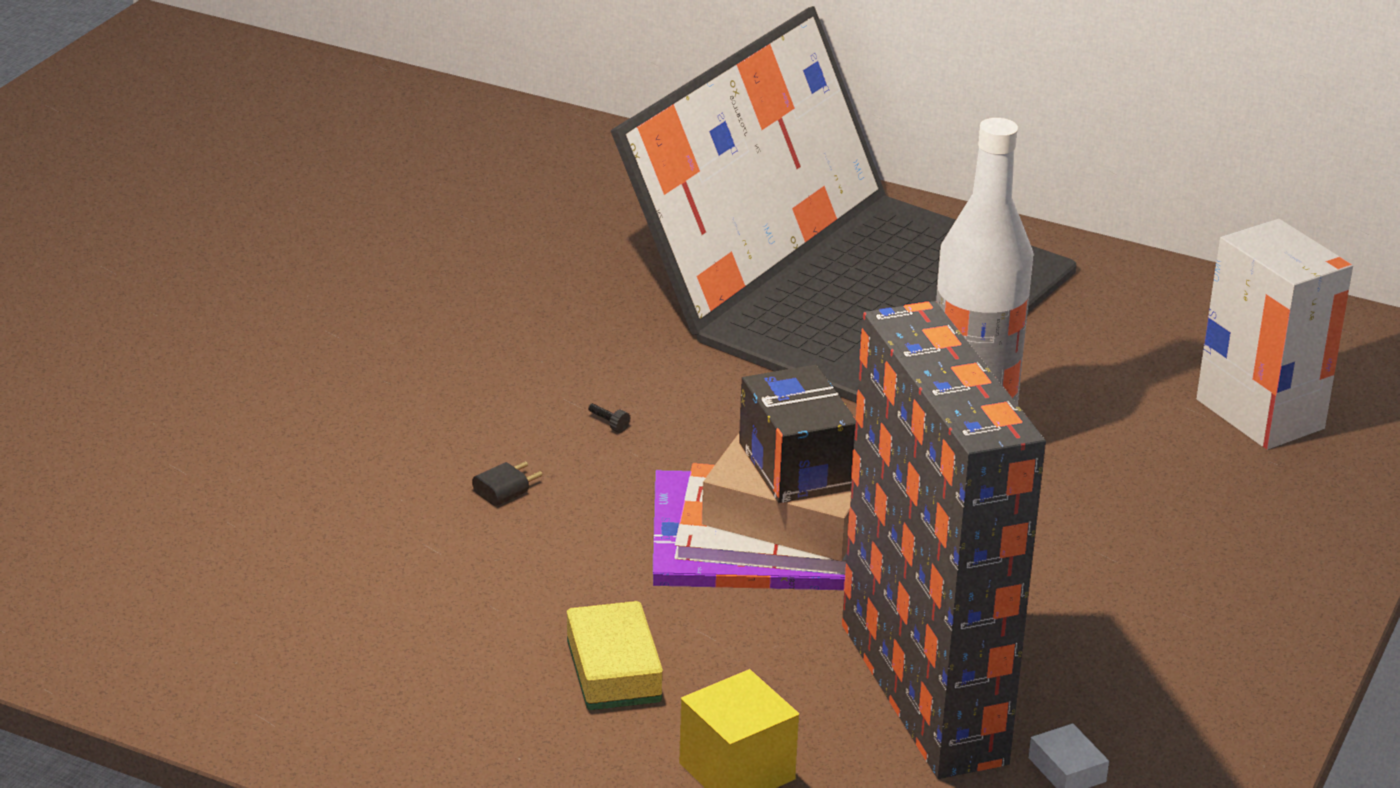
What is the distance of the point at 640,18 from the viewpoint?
112.22 inches

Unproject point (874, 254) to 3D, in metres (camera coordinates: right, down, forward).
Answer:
(0.165, -0.132, 2.665)

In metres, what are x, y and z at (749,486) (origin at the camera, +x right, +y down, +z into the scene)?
(0.039, 0.073, 2.233)

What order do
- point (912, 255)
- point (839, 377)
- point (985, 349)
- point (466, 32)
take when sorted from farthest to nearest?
1. point (466, 32)
2. point (912, 255)
3. point (839, 377)
4. point (985, 349)

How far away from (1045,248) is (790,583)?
0.61 m

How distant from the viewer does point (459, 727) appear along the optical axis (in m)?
2.08

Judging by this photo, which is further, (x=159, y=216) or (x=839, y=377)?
(x=159, y=216)

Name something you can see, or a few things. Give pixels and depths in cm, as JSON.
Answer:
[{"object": "box", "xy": [940, 536], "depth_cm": 196.6}, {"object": "block", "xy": [1068, 758], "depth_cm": 204.1}]

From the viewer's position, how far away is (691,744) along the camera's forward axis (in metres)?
2.03

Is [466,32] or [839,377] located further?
[466,32]

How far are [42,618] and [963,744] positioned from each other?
71.6cm

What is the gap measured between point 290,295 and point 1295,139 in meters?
0.94

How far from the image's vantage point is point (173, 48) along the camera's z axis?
9.918 ft

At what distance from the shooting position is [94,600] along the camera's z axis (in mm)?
2199

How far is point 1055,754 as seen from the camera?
80.49 inches

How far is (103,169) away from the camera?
279.1 cm

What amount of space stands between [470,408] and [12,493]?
393mm

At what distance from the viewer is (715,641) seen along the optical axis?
2.18m
